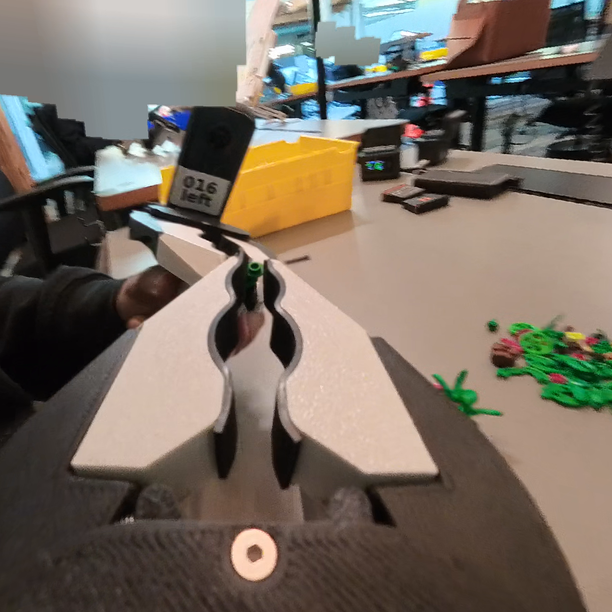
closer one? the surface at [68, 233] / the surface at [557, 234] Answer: The surface at [557, 234].
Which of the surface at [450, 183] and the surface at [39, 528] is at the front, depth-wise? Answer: The surface at [39, 528].
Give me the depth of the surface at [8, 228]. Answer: 1.006 meters.
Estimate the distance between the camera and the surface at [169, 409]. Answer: 0.072 meters.
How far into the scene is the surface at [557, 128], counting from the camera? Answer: 3.639 meters.
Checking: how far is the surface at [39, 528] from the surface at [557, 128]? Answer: 4.511 meters.
